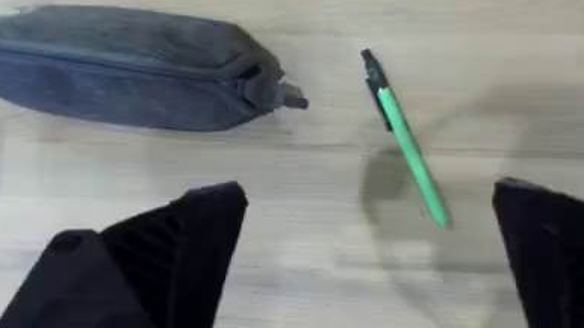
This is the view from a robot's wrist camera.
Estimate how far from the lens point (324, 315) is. ~43.9cm
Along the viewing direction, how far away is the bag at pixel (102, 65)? ~38.7cm
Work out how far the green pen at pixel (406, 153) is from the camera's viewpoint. ~40.8cm
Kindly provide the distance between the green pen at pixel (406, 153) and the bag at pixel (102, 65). ~21.9cm
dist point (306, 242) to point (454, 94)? ~16.3cm
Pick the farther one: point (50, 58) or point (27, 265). point (27, 265)
